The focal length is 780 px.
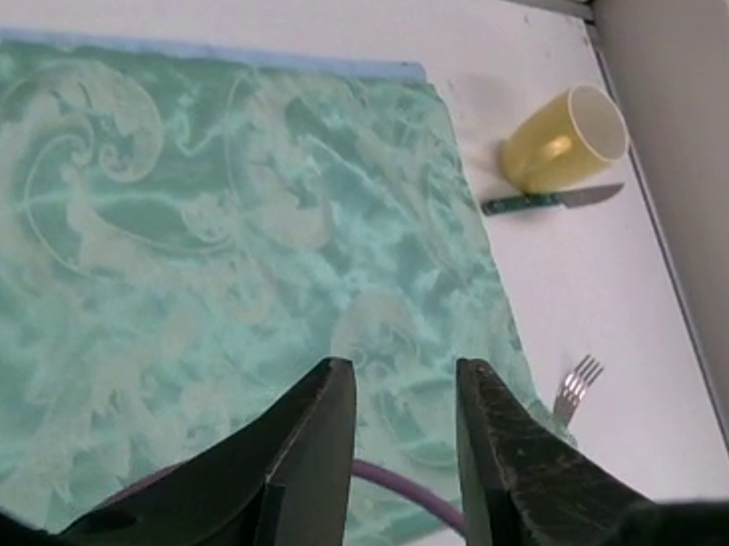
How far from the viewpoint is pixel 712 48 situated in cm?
86.5

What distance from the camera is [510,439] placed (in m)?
0.098

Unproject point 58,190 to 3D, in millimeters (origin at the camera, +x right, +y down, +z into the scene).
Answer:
(-186, -50, 494)

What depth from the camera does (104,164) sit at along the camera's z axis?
51.4cm

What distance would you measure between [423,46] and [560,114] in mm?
154

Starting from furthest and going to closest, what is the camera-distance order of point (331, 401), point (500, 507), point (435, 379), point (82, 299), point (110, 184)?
point (435, 379) → point (110, 184) → point (82, 299) → point (331, 401) → point (500, 507)

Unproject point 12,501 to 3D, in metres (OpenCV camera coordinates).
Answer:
(-0.186, 0.121, 0.427)

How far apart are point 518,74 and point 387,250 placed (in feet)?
1.005

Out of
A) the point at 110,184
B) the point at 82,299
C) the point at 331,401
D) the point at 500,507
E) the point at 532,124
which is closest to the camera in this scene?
the point at 500,507

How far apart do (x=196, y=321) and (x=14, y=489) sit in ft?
0.472

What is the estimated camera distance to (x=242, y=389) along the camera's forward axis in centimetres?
52.0

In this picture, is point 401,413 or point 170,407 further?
point 401,413

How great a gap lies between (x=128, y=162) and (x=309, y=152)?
14.2cm

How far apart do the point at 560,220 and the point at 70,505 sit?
52.5cm

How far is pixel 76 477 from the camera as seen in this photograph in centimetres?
44.8

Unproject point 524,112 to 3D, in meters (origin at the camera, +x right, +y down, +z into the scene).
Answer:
(0.167, -0.166, 0.802)

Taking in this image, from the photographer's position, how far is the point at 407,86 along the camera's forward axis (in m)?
0.703

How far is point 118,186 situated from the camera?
516 mm

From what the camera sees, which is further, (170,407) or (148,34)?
(148,34)

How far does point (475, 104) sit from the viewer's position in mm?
759

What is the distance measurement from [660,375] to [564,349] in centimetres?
14.7

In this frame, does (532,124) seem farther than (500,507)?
Yes

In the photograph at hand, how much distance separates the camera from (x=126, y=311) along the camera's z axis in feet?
1.618
